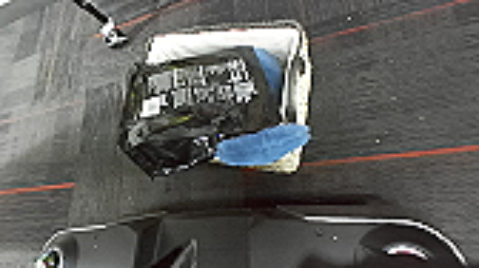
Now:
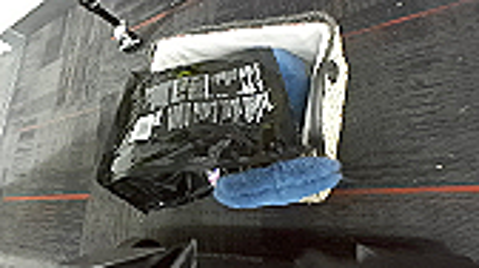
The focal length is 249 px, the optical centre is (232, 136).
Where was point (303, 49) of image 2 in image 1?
[278, 50]
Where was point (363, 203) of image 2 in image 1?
[324, 172]
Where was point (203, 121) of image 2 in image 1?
[203, 101]
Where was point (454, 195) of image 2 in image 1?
[388, 160]
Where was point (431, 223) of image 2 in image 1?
[373, 182]
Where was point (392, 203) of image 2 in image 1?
[345, 170]
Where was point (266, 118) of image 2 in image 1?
[253, 99]
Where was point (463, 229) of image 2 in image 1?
[393, 185]
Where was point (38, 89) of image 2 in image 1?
[12, 84]
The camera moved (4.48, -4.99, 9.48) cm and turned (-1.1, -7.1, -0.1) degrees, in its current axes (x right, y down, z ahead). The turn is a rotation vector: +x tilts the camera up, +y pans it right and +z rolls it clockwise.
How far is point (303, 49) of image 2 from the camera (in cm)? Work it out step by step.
In image 1: (278, 50)
Lens distortion: small
Corrected for the turn = (278, 50) rotated by (1.1, 7.1, 0.1) degrees = (311, 42)
Parallax in x = 311 - 303 = 8 px, too small to triangulate
Depth by eye ≈ 44.5 cm
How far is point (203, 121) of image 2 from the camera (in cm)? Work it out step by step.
In image 1: (203, 101)
Lens distortion: small
Corrected for the turn = (203, 101) rotated by (1.1, 7.1, 0.1) degrees = (234, 96)
Parallax in x = 234 - 203 = 31 px
Pixels from centre = 234 - 232 = 2 px
Depth = (focal length · move right - pixels from centre · move ahead) / parallax = (249 · 4.48 - 2 · 9.48) / 31 = (1115.52 - 18.96) / 31 = 1096.56 / 31 = 35.4 cm
